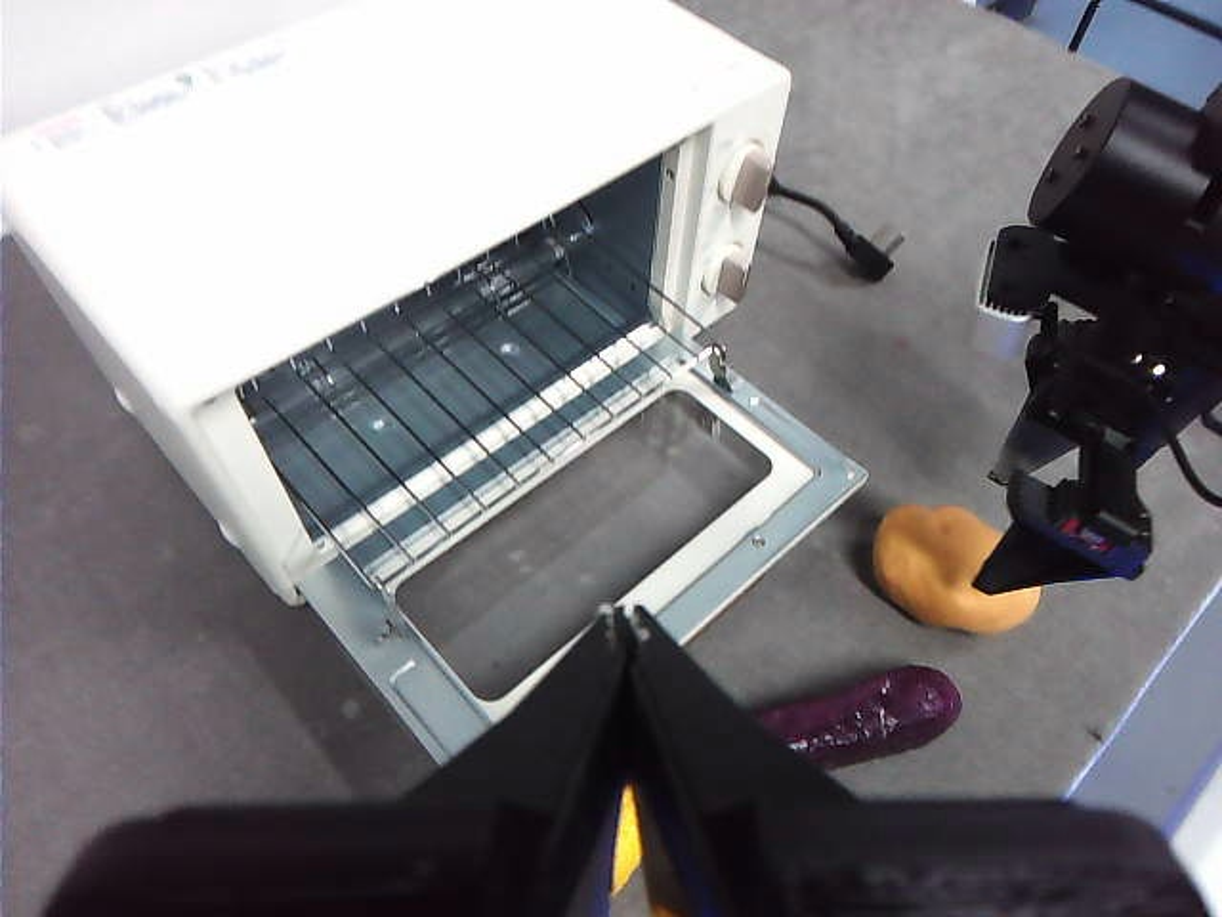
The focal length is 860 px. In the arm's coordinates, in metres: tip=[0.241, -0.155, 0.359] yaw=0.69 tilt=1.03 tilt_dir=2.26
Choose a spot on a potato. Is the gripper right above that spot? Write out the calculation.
Potato: at (951, 570)
Spot straight below the gripper: below the picture
Offset right in the picture ≈ 0.180 m
Offset up in the picture ≈ 0.193 m
Picture right, in the arm's axes = (cos(yaw), sin(yaw)) = (cos(0.69), sin(0.69)) = (0.771, 0.637)
Picture up, in the arm's axes = (-sin(yaw), cos(yaw)) = (-0.637, 0.771)
Move = offset right × picture right + offset up × picture up = 0.180 × (0.771, 0.637) + 0.193 × (-0.637, 0.771) = (0.016, 0.263) m
Goal = tip + move = (0.241, -0.155) + (0.016, 0.263) = (0.257, 0.108) m
Distance to move = √(0.016² + 0.263²) = 0.263 m
Lined up (within 0.02 m)? 0.263 ≥ 0.02, so no
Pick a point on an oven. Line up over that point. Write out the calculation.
Oven: at (384, 249)
Spot straight below the gripper: below the picture
Offset right in the picture ≈ -0.104 m
Offset up in the picture ≈ 0.253 m
Picture right, in the arm's axes = (cos(yaw), sin(yaw)) = (cos(0.69), sin(0.69)) = (0.771, 0.637)
Picture up, in the arm's axes = (-sin(yaw), cos(yaw)) = (-0.637, 0.771)
Move = offset right × picture right + offset up × picture up = -0.104 × (0.771, 0.637) + 0.253 × (-0.637, 0.771) = (-0.241, 0.129) m
Goal = tip + move = (0.241, -0.155) + (-0.241, 0.129) = (0.000, -0.026) m
Distance to move = √((-0.241)² + 0.129²) = 0.273 m
Lined up before the move (within 0.02 m)? 0.273 ≥ 0.02, so no
